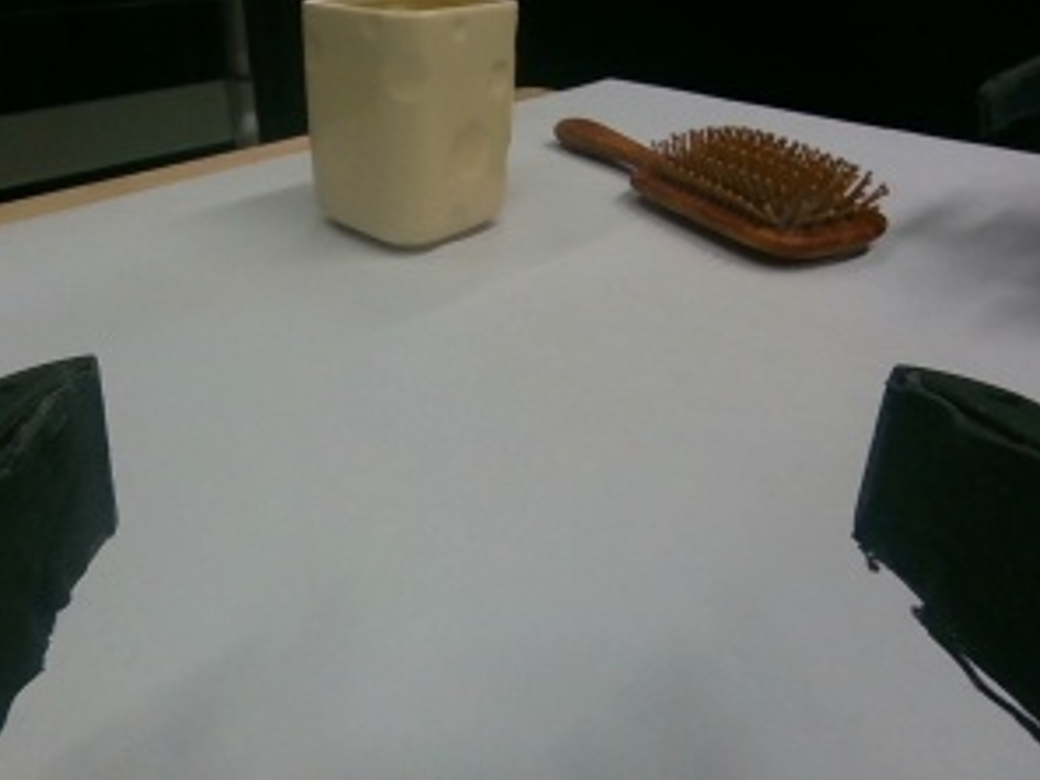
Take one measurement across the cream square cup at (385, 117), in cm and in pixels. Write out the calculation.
Real span: about 9.8 cm
Endpoints: (309, 117), (509, 117)
Span in pixels = 509 - 309 = 200 px
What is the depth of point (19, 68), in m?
1.659
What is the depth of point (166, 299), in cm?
33.8
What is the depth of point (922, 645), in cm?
18.1
